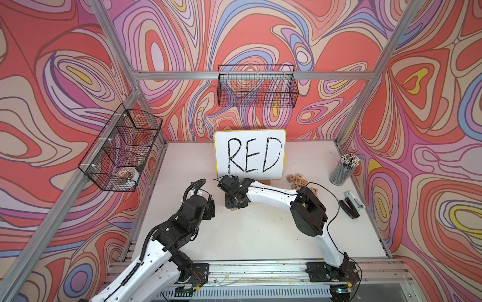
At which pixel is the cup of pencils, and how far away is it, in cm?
(348, 162), 88.9 cm
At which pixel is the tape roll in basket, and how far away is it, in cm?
(132, 173), 72.7 cm
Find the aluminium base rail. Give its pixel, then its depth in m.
(248, 281), 0.739 m
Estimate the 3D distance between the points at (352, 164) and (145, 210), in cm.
105.6
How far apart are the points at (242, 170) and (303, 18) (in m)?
0.71
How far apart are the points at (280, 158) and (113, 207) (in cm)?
79.1
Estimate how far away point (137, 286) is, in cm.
44.6
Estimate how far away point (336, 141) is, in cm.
124.8
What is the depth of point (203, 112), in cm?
110.2
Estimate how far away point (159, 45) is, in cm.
82.4
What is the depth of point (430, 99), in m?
0.65
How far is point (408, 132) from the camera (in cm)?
73.7
